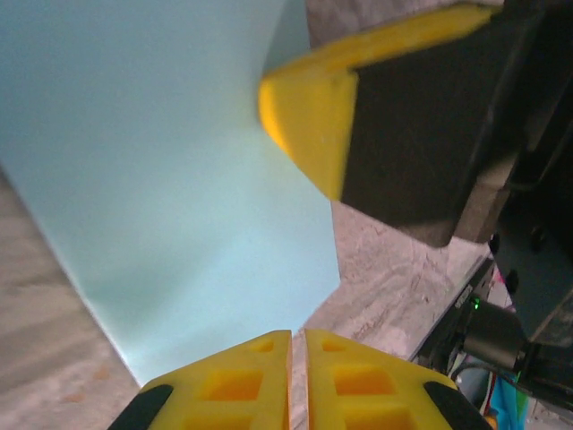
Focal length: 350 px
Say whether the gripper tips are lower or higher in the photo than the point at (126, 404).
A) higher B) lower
A) higher
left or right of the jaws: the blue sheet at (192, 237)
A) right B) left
B) left
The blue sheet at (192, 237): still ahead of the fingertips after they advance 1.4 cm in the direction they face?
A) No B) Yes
B) Yes
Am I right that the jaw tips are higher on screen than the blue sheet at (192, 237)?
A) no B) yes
A) no
